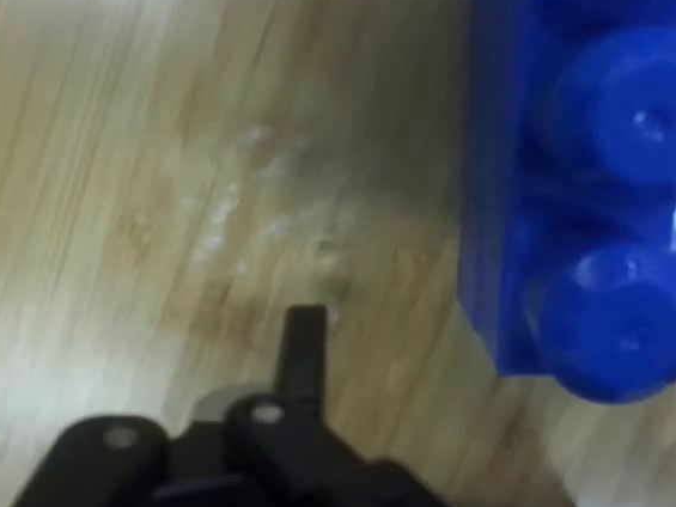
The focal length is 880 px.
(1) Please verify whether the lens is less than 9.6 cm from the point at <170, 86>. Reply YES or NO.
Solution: NO
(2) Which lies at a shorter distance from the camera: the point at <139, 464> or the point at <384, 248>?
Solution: point at <139, 464>
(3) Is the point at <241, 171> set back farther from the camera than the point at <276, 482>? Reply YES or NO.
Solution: YES
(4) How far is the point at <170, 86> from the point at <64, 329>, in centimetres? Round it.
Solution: 6
